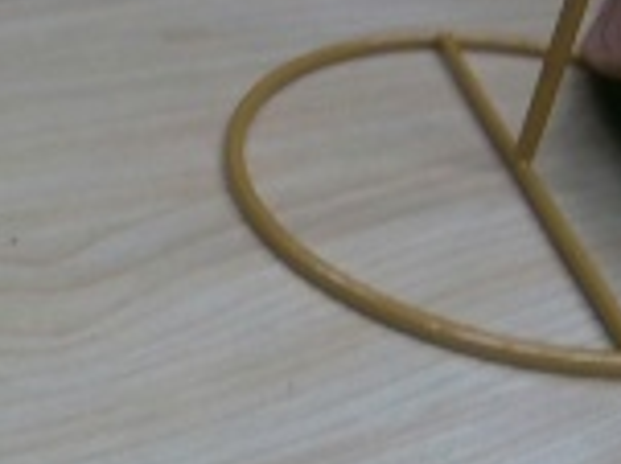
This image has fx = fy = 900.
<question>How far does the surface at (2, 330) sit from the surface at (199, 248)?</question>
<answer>~5.4 centimetres</answer>
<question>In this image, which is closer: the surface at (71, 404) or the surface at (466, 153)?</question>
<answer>the surface at (71, 404)</answer>
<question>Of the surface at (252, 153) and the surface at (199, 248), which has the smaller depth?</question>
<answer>the surface at (199, 248)</answer>
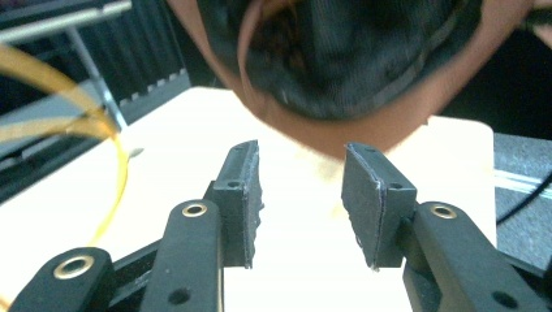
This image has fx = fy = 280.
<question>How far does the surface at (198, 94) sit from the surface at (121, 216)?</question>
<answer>~36.8 centimetres</answer>
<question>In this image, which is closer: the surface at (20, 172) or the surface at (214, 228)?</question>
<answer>the surface at (214, 228)</answer>
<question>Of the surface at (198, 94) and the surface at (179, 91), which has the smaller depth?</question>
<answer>the surface at (198, 94)</answer>
